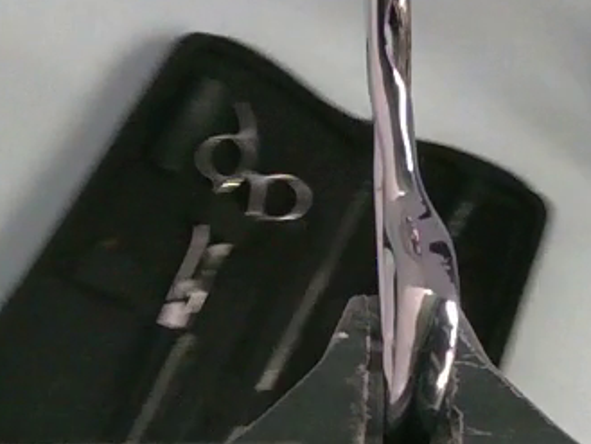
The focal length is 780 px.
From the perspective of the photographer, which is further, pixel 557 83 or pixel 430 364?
pixel 557 83

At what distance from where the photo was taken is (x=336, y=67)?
0.426 m

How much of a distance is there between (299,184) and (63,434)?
5.96 inches

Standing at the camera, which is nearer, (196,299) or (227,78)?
(196,299)

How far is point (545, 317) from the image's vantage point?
395mm

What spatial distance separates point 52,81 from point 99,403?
158mm

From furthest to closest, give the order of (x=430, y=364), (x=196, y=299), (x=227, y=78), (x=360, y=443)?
(x=227, y=78)
(x=196, y=299)
(x=430, y=364)
(x=360, y=443)

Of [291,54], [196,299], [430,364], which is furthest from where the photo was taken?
[291,54]

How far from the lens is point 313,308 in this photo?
367mm

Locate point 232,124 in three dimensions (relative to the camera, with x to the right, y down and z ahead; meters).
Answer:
(-0.029, -0.048, 0.390)

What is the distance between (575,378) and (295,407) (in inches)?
13.17

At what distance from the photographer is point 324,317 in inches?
14.40

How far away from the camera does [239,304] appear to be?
0.362m

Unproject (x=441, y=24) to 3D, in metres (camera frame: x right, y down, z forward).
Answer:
(0.086, -0.117, 0.449)

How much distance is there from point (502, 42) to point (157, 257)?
0.240 metres

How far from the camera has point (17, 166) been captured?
37.9cm

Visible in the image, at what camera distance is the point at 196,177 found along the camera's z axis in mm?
376

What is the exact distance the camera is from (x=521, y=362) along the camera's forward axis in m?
0.385

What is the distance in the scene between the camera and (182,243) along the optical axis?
36.5 centimetres

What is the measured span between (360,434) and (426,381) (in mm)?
17

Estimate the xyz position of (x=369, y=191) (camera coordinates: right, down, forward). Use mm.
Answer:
(38, -16, 393)

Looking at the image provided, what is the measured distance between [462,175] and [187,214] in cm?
13.8

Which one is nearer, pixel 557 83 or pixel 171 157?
pixel 171 157
